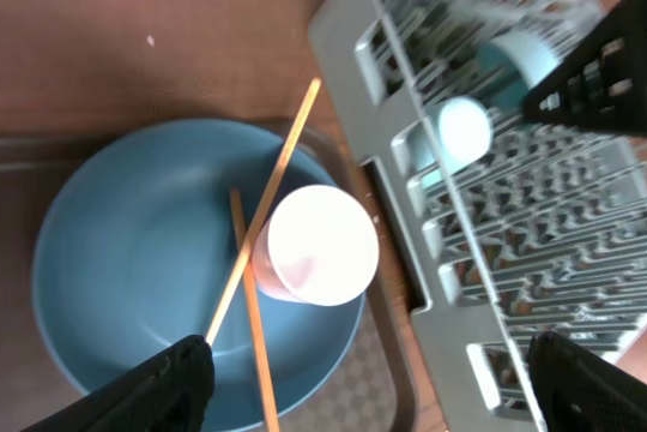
(1) Tell me the distance from the viewpoint to the small pale blue bowl at pixel column 138, row 251. (Unit: m) Roughly is fine.
Solution: 0.26 m
